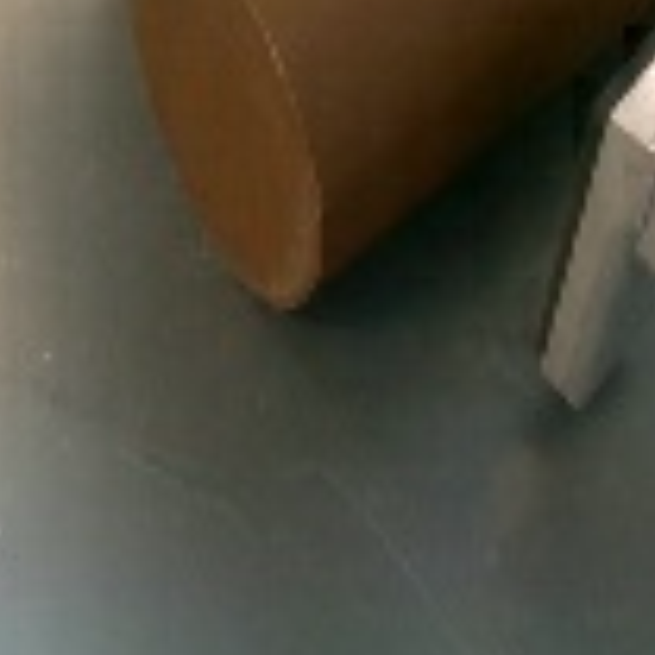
closest to cam between point column 481, row 198 and point column 551, row 569? Answer in a sentence.
Point column 551, row 569 is closer to the camera.
closest to cam between point column 437, row 229 and point column 273, row 229? Answer in a sentence.
Point column 273, row 229 is closer to the camera.
Where along the depth axis is point column 374, row 469, counting from the camera? Tell me briefly.
128 millimetres or so.
Point column 632, row 273 is how far from the camera? Answer in a sentence.
Point column 632, row 273 sits about 118 millimetres away.
Depth estimate for point column 91, row 437, please. Tell me briefly.
Close to 126 millimetres.
